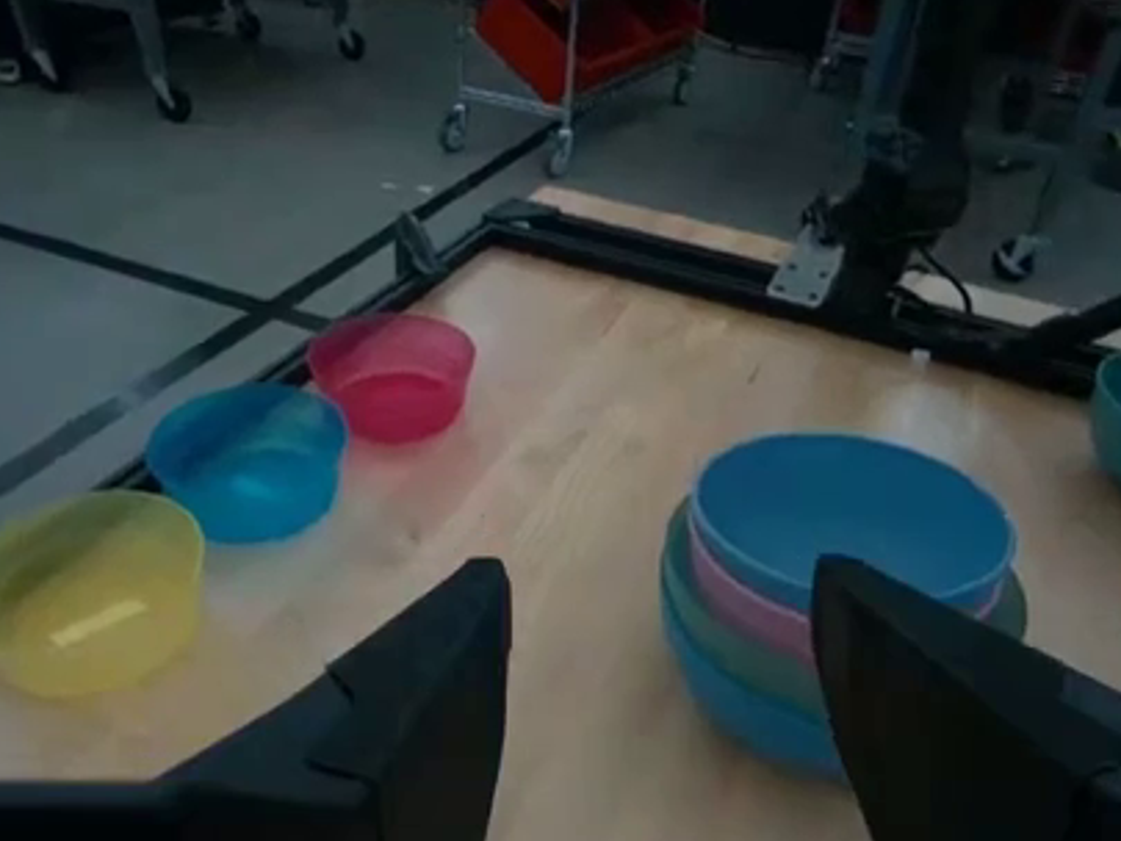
In image terms, the vertical direction the small blue bowl at 247,446 must move to reach the yellow bowl at 73,587 is down.
Against the small blue bowl at 247,446, in depth from the camera, the pink bowl at 770,621 is closer.
from the camera's view, the small blue bowl at 247,446 is, relative to the yellow bowl at 73,587, on the right.
The yellow bowl at 73,587 lies, in relation to the pink bowl at 770,621, on the left side of it in the image.
